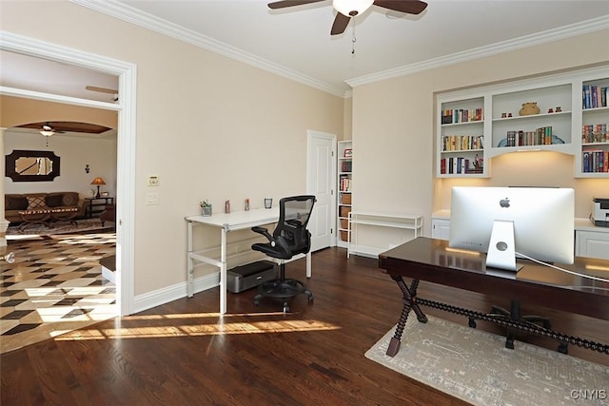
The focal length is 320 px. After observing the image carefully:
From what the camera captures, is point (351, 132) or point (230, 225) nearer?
point (230, 225)

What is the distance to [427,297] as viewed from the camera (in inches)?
138

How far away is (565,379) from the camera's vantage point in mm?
2045

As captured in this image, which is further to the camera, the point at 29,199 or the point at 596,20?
the point at 29,199

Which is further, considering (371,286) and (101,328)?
(371,286)

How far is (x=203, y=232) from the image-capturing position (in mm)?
3736

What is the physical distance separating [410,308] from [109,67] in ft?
10.9

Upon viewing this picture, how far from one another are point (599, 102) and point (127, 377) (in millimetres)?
5142

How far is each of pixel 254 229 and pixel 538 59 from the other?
377cm

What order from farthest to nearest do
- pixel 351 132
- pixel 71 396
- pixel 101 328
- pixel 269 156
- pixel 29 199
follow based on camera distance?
1. pixel 29 199
2. pixel 351 132
3. pixel 269 156
4. pixel 101 328
5. pixel 71 396

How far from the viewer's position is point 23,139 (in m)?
8.81

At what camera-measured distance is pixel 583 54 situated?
3393 millimetres

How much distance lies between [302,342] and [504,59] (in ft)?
13.1

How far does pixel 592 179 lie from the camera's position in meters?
3.70

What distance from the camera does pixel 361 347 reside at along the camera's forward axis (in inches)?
97.2

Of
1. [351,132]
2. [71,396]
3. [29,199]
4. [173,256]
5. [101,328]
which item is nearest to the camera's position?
[71,396]

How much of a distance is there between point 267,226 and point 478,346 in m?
2.96

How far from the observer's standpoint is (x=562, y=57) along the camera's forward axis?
351 cm

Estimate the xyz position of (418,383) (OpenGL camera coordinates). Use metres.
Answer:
(0.73, -1.16, -2.04)

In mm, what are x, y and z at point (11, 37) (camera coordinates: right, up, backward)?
(-2182, 1235, -2363)

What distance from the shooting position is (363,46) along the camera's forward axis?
12.7 ft

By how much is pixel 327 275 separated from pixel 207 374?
237 cm

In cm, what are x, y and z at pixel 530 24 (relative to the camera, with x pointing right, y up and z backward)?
(237, 187, -332)
